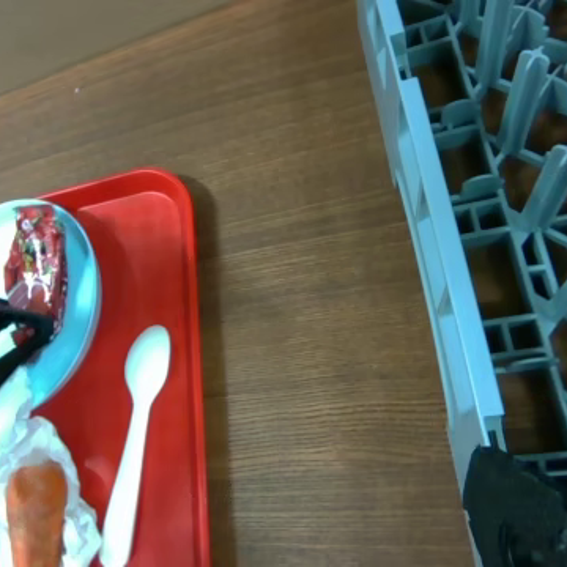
If you guide a person facing the camera toward the red tray at pixel (x=131, y=207) by clock directions, with 12 straight ahead, is it closer to 3 o'clock or 9 o'clock? 3 o'clock.
If you were moving the light blue plate at pixel (x=62, y=355) instead, would you move it right or left, as the camera sees it, to put it dead centre? Right.
